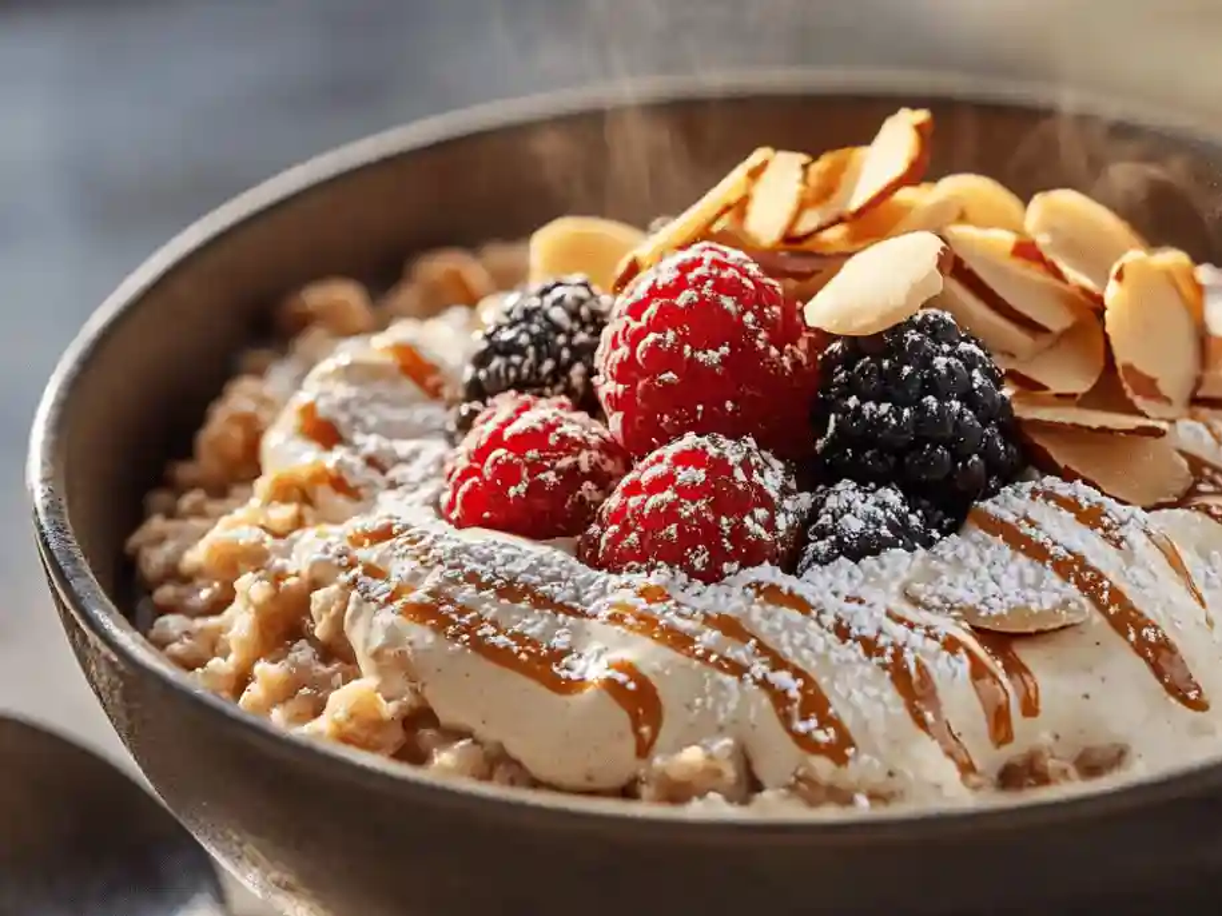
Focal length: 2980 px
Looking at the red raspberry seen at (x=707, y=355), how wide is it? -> About 21 millimetres.
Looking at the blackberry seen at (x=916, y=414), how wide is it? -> About 22 millimetres.
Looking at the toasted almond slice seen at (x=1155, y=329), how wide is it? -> About 10 millimetres.
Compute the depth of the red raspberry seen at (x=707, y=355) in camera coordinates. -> Looks like 290 millimetres.
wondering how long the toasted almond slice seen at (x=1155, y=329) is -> My estimate is 17 millimetres.
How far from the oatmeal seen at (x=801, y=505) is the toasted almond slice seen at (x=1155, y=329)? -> roughly 46 millimetres
